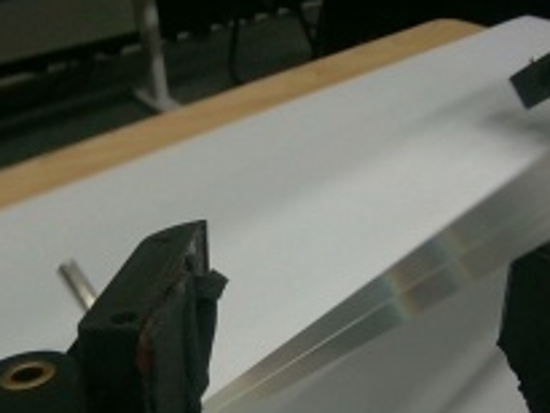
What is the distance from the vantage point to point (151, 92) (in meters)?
1.92

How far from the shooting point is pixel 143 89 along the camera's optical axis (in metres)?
2.02

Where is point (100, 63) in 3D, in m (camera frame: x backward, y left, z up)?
(-2.278, 0.654, 0.537)

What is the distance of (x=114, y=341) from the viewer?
71mm

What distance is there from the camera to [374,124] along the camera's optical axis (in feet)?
1.32

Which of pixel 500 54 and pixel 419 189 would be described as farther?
pixel 500 54

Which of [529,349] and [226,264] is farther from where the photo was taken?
[226,264]

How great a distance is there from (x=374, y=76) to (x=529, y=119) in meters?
0.13

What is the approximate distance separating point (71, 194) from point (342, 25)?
1.48 m

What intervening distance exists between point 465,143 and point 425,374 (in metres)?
0.20

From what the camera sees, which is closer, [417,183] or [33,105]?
[417,183]

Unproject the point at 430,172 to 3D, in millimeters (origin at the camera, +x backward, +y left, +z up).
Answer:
(-346, -93, 20)

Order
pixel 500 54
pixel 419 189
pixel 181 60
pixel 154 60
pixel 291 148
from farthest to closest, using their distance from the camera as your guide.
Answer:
pixel 181 60 → pixel 154 60 → pixel 500 54 → pixel 291 148 → pixel 419 189

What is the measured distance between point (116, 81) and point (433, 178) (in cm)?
194.4

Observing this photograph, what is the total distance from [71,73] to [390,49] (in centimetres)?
184.7

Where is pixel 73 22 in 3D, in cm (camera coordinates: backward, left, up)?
(-171.2, 56.4, 51.5)

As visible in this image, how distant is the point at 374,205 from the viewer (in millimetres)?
318

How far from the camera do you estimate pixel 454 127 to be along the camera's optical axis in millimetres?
398

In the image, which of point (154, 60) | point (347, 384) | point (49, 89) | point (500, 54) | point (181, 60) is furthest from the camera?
point (181, 60)

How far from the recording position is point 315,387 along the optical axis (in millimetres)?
215

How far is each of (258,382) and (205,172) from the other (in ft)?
0.55

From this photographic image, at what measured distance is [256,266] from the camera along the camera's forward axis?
0.28 metres

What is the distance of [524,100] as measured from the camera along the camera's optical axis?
359 mm
